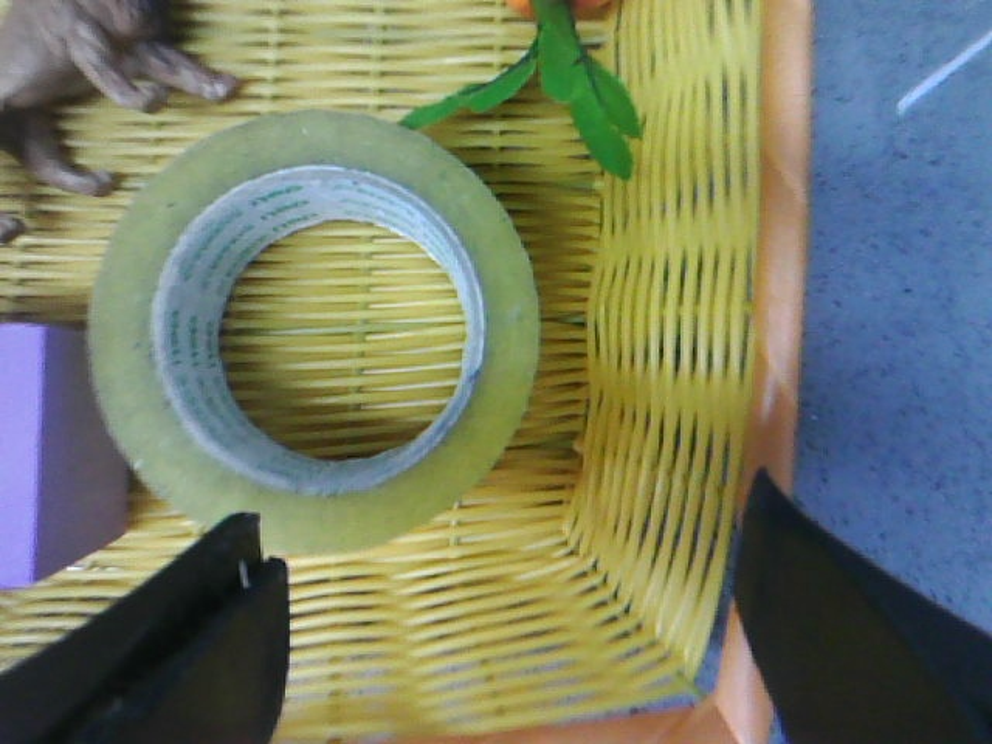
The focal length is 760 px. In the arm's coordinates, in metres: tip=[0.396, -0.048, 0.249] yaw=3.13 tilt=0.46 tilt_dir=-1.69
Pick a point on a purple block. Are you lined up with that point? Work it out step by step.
Purple block: pixel (64, 471)
Going straight down, the gripper lands at: (487, 494)
Error right in the image ≈ -0.107 m
Error up in the image ≈ 0.013 m
Image right, in the arm's axes = (cos(yaw), sin(yaw)) = (cos(3.13), sin(3.13)) = (-1.000, 0.012)
Image up, in the arm's axes = (-sin(yaw), cos(yaw)) = (-0.012, -1.000)
Move = error right × image right + error up × image up = -0.107 × (-1.000, 0.012) + 0.013 × (-0.012, -1.000) = (0.107, -0.014) m
Goal = tip + move = (0.396, -0.048) + (0.107, -0.014) = (0.503, -0.062) m
Length of the move = √(0.107² + (-0.014)²) = 0.108 m
Lined up (within 0.02 m)? 0.108 ≥ 0.02, so no
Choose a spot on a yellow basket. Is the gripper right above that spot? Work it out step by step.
Yellow basket: pixel (555, 597)
Going straight down, the gripper lands at: (487, 494)
Error right in the image ≈ 0.019 m
Error up in the image ≈ -0.029 m
Image right, in the arm's axes = (cos(yaw), sin(yaw)) = (cos(3.13), sin(3.13)) = (-1.000, 0.012)
Image up, in the arm's axes = (-sin(yaw), cos(yaw)) = (-0.012, -1.000)
Move = error right × image right + error up × image up = 0.019 × (-1.000, 0.012) + (-0.029) × (-0.012, -1.000) = (-0.019, 0.029) m
Goal = tip + move = (0.396, -0.048) + (-0.019, 0.029) = (0.377, -0.019) m
Length of the move = √((-0.019)² + 0.029²) = 0.035 m
Lined up (within 0.02 m)? 0.035 ≥ 0.02, so no
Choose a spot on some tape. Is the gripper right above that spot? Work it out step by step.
Tape: pixel (281, 174)
Going straight down, the gripper lands at: (487, 494)
Error right in the image ≈ -0.052 m
Error up in the image ≈ 0.086 m
Image right, in the arm's axes = (cos(yaw), sin(yaw)) = (cos(3.13), sin(3.13)) = (-1.000, 0.012)
Image up, in the arm's axes = (-sin(yaw), cos(yaw)) = (-0.012, -1.000)
Move = error right × image right + error up × image up = -0.052 × (-1.000, 0.012) + 0.086 × (-0.012, -1.000) = (0.051, -0.087) m
Goal = tip + move = (0.396, -0.048) + (0.051, -0.087) = (0.447, -0.135) m
Length of the move = √(0.051² + (-0.087)²) = 0.101 m
Lined up (within 0.02 m)? 0.101 ≥ 0.02, so no
